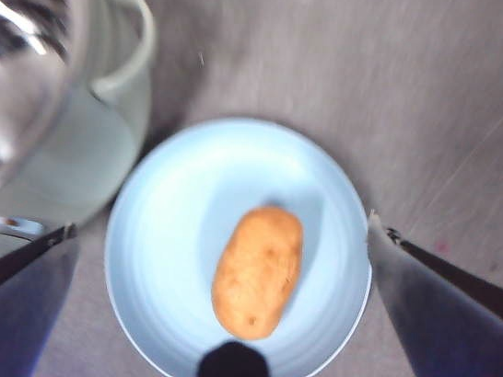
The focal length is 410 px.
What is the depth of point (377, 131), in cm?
34.5
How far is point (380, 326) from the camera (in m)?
0.31
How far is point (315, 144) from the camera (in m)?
0.35
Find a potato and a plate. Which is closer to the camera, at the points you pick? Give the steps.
Potato: pixel (259, 266), depth ≈ 27.6 cm
Plate: pixel (181, 204), depth ≈ 34.7 cm
Depths: 27.6 < 34.7
Answer: potato
